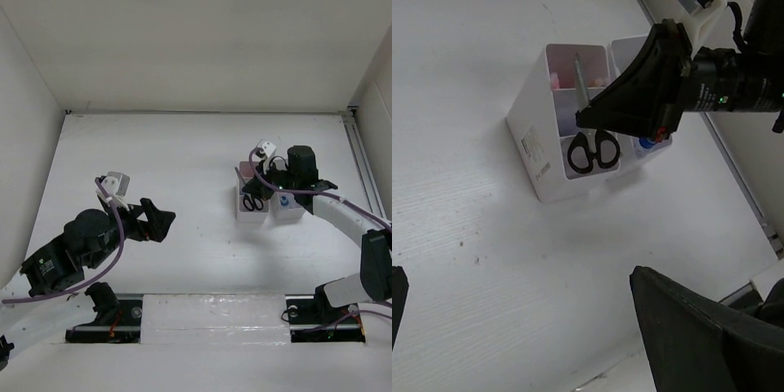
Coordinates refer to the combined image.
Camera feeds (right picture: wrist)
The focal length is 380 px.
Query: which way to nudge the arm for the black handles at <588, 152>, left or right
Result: right
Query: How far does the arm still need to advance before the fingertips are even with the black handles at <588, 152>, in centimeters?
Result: 27.9
